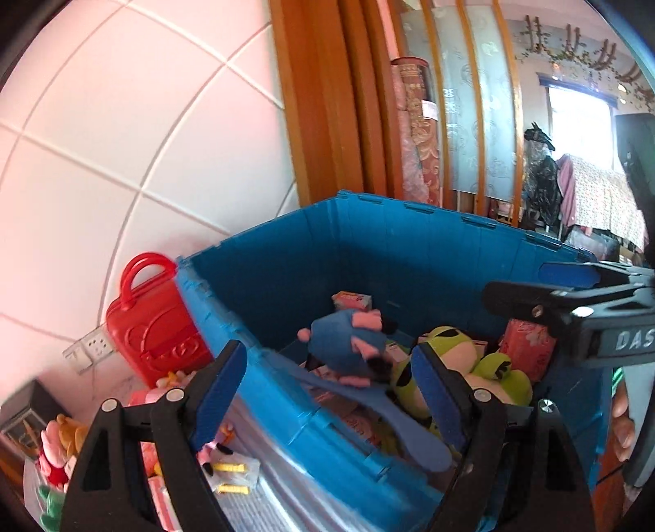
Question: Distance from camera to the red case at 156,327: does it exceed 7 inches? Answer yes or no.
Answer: Yes

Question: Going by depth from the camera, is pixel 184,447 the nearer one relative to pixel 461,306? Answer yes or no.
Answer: Yes

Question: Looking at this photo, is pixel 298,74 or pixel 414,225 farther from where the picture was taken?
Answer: pixel 298,74

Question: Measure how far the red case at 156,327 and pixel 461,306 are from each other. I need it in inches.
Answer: 23.4

